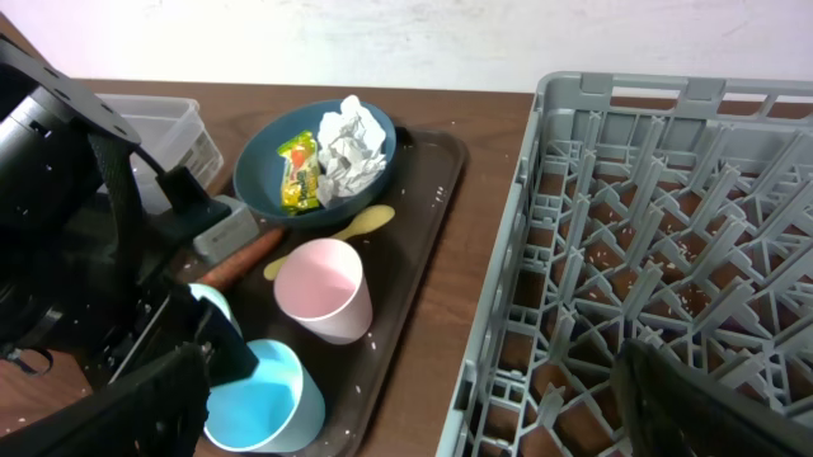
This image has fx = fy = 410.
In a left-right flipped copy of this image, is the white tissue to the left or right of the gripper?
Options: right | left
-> right
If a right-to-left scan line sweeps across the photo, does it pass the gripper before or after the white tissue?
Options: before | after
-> before
